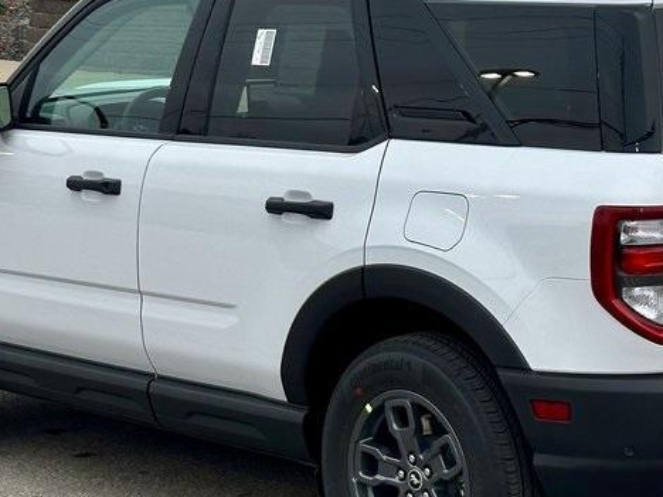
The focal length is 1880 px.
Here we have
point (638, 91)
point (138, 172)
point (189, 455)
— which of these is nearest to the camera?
point (638, 91)

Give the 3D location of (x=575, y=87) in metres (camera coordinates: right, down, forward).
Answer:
(0.61, -0.40, 4.65)

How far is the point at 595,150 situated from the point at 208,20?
1.55 m

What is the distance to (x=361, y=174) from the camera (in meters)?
5.02

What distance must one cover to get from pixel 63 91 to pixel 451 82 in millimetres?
1687

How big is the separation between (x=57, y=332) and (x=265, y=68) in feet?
3.77

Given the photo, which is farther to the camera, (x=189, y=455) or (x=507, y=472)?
(x=189, y=455)

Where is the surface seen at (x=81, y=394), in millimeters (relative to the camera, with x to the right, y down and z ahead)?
(-775, 452, 5911)

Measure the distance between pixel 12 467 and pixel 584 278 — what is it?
2754mm

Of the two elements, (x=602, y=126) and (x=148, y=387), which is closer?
(x=602, y=126)

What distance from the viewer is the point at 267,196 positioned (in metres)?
5.25

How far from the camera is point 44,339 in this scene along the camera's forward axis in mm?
6036

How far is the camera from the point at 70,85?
6120 mm

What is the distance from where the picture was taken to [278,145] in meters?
5.32

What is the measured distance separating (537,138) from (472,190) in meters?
0.21

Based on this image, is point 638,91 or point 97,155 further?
point 97,155

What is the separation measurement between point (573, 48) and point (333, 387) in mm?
1219

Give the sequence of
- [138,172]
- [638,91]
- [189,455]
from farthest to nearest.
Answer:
[189,455], [138,172], [638,91]

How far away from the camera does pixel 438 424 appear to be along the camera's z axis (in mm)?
4877

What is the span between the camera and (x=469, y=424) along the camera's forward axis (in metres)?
4.71

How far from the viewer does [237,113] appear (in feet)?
18.0

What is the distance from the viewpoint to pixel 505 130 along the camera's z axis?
15.6ft

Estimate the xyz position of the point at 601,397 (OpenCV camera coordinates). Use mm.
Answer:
(645, 356, 4482)
